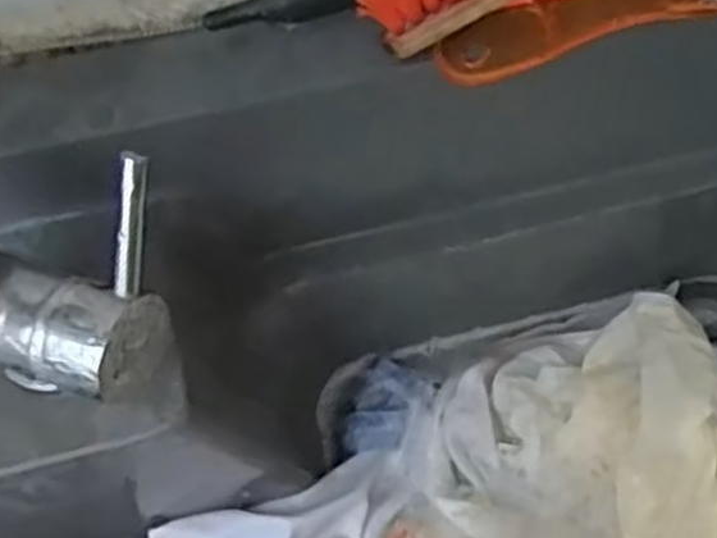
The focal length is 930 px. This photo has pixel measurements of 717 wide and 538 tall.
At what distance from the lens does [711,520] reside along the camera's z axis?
0.52 metres

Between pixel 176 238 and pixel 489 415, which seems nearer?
pixel 176 238

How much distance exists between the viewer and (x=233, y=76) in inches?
17.57

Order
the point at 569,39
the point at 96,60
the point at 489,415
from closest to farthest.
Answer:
the point at 569,39 < the point at 96,60 < the point at 489,415

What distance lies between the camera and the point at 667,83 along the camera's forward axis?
0.48m

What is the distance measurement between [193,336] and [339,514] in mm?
149

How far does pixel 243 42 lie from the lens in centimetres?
44.9

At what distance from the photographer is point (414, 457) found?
605mm

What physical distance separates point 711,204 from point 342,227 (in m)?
0.23

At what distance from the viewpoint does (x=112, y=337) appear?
387 mm

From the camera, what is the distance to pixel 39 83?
46.2 cm

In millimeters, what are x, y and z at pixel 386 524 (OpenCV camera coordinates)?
(18, 162, 590)

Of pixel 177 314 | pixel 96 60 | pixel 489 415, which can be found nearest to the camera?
pixel 96 60

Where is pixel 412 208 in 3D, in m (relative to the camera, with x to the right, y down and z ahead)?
(0.032, -0.034, 0.535)

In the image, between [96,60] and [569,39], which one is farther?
[96,60]

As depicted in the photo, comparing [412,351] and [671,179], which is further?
[412,351]

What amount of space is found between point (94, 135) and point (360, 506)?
0.27m

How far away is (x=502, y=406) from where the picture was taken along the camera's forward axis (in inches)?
23.82

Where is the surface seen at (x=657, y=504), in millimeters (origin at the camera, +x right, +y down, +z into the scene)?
(181, 144, 536)

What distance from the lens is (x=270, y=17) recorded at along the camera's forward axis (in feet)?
1.45

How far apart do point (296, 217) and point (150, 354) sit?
13.5 cm

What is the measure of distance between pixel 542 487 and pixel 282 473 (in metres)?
0.16

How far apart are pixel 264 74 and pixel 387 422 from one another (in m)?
0.26
